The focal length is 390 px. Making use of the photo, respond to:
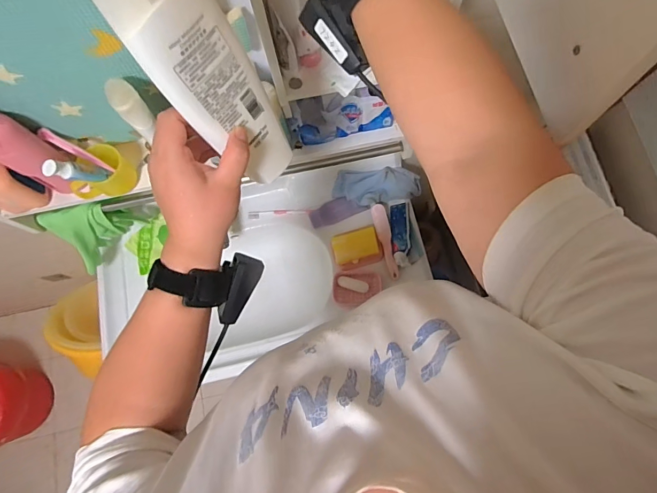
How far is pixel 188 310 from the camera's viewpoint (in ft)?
1.195

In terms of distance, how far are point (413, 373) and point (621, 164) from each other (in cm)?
66.0

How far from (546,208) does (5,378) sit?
6.120 ft

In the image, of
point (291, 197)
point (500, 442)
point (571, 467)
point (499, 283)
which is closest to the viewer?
point (571, 467)

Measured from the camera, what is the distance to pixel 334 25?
0.328 m

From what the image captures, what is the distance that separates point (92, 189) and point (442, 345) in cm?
70.8

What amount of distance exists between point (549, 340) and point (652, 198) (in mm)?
579

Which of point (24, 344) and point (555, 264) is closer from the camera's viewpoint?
point (555, 264)

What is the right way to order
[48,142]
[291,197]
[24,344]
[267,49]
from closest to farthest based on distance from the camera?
[267,49] < [48,142] < [291,197] < [24,344]

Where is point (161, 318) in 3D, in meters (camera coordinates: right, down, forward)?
(-0.145, 0.063, 0.353)

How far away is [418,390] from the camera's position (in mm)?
235

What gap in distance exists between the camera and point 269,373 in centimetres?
31.1

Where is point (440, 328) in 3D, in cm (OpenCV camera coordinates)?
(7.6, 5.5, 25.6)

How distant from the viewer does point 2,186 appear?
2.175 ft

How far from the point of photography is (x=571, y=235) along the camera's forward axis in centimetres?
21.0

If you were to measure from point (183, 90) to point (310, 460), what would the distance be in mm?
271

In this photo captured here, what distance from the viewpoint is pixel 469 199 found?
26.8 cm

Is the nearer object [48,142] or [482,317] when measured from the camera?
[482,317]

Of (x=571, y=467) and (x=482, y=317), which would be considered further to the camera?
(x=482, y=317)

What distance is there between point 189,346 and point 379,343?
18.5cm

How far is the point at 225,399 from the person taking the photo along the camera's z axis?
0.326 meters

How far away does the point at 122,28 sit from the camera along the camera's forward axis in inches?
10.11

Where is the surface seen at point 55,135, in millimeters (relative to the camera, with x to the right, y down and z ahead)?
(-434, -178, 656)
